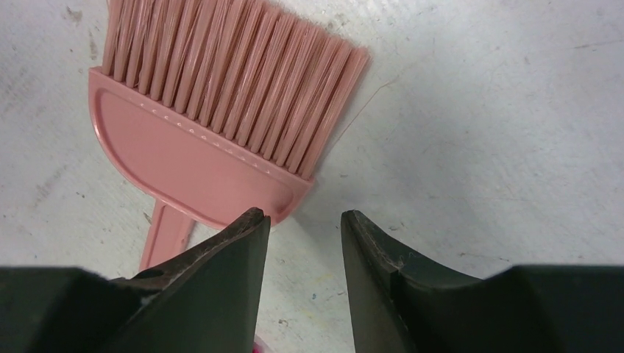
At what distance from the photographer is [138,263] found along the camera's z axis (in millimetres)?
207

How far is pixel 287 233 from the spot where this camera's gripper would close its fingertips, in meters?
0.03

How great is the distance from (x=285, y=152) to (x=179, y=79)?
0.208 ft

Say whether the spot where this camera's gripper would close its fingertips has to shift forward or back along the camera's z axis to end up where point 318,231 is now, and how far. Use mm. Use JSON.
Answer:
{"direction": "forward", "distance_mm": 21}

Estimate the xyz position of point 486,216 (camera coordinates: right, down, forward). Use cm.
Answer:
(8.3, 1.9, 14.8)

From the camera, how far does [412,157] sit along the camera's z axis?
14.5cm

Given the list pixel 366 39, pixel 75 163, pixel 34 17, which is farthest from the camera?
pixel 75 163

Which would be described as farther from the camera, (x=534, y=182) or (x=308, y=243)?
(x=308, y=243)

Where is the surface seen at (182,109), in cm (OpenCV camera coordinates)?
(-6.3, -3.3, 15.7)

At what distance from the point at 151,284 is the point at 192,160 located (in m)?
0.12

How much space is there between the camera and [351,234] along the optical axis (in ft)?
0.39

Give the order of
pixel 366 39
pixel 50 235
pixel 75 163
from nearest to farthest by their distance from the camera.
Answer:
pixel 366 39, pixel 75 163, pixel 50 235

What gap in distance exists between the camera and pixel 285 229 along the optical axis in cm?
17.4

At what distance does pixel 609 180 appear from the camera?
13.2cm

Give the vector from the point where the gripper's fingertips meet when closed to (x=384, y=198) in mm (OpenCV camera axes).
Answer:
(39, -7, 6)

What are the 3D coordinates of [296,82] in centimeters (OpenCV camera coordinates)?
(-0.6, -4.1, 14.1)

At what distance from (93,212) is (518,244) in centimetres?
24.1

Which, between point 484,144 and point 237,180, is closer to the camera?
point 484,144

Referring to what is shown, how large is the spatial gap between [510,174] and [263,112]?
0.11 meters

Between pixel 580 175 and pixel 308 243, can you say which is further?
pixel 308 243

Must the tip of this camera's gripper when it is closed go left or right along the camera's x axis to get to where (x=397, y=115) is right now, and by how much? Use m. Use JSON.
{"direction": "right", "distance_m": 0.042}

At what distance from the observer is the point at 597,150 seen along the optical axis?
0.422 feet

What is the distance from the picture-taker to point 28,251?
22.7 centimetres

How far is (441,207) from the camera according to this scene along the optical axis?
151 millimetres

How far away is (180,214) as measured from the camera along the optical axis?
18.5cm

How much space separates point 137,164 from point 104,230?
6.2cm

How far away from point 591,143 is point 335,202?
4.34 inches
